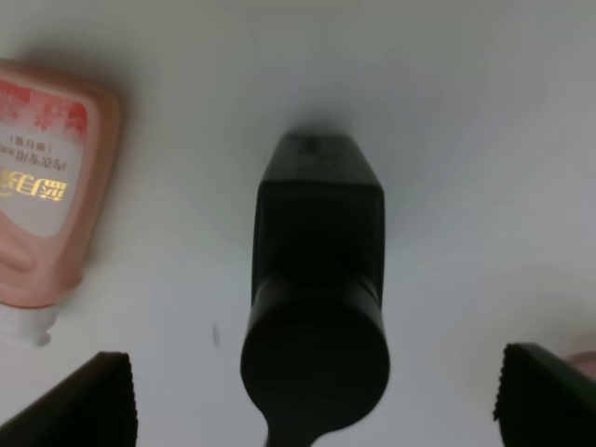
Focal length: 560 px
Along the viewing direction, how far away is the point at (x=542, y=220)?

~9.8 inches

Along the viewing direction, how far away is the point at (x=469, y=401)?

~10.8 inches

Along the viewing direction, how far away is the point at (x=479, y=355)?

~10.6 inches

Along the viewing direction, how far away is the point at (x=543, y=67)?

~9.1 inches

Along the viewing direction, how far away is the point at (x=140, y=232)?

~9.9 inches

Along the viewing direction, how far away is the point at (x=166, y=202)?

~9.8 inches

